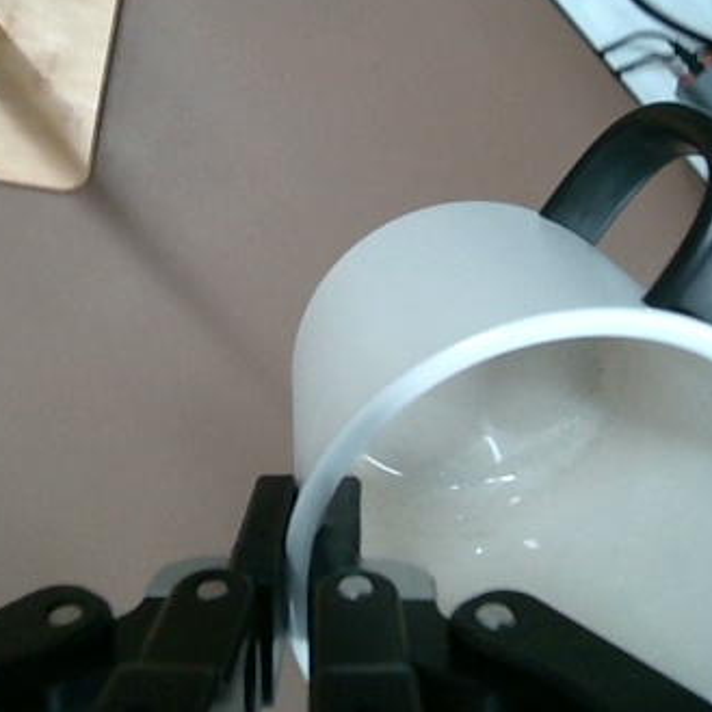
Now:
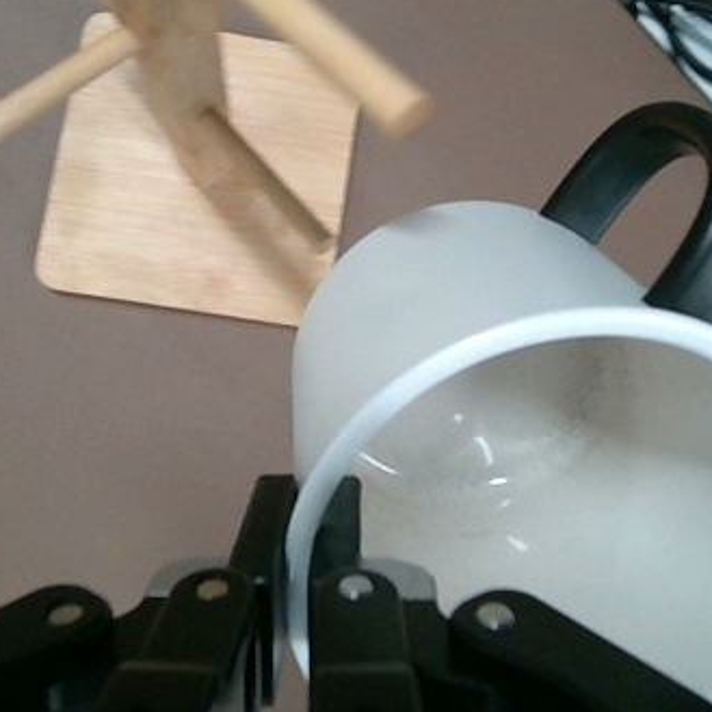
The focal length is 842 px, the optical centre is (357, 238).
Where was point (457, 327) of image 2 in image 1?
moved
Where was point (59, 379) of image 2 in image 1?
out of view
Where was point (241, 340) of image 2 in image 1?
out of view
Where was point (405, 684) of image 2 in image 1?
on the gripper
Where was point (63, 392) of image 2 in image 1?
out of view
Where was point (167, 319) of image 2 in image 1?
out of view
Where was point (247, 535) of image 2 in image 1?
on the gripper
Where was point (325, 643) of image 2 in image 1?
on the gripper
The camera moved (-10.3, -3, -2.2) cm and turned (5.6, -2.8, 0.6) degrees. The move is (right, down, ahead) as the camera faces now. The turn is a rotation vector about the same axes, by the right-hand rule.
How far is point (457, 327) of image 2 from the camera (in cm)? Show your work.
In image 1: it moved, so can't triangulate
Estimated depth ≈ 13.6 cm
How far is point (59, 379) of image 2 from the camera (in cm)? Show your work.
In image 1: out of view, so can't triangulate
Estimated depth ≈ 45.4 cm
